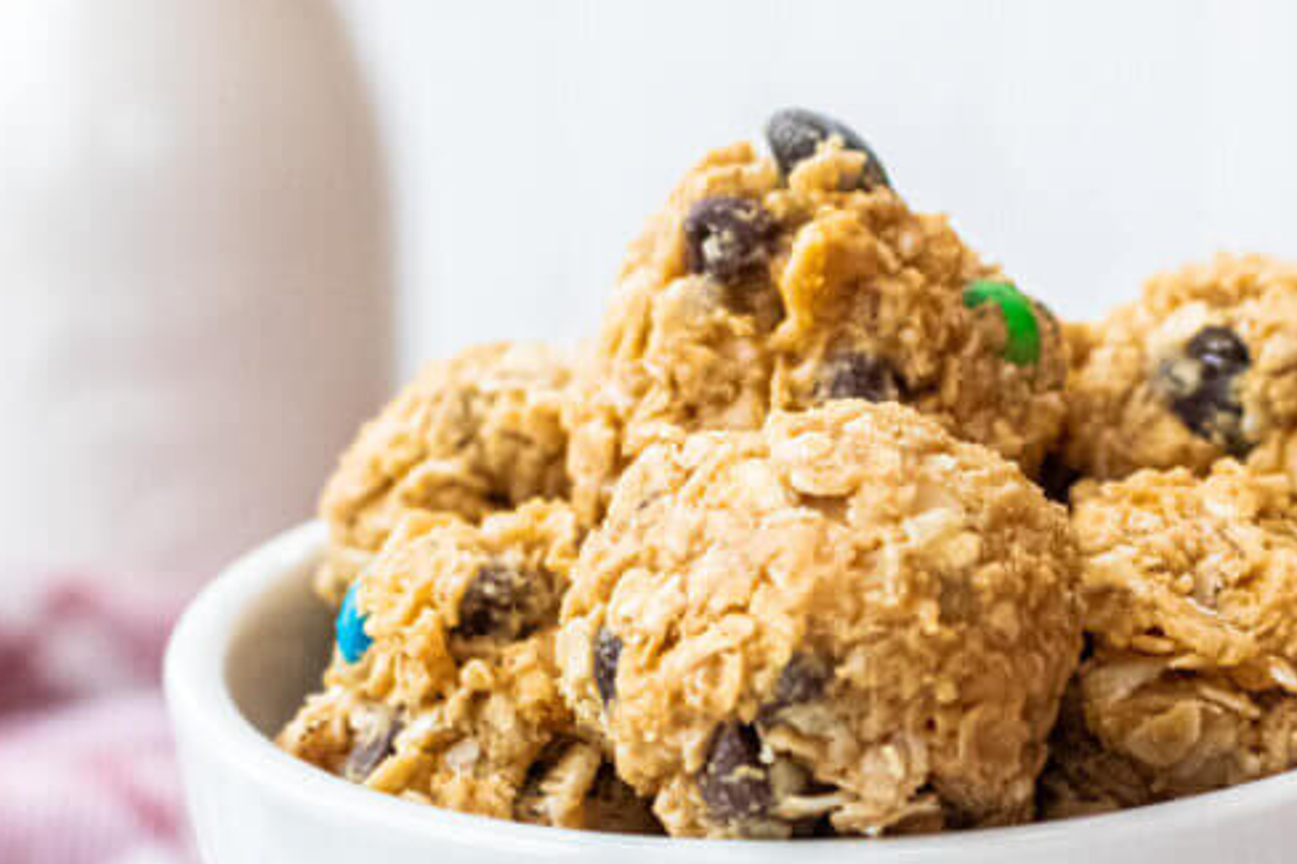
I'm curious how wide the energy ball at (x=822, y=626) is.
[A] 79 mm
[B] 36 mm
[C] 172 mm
[B]

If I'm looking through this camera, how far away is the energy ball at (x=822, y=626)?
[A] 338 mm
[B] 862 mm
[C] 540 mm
[A]

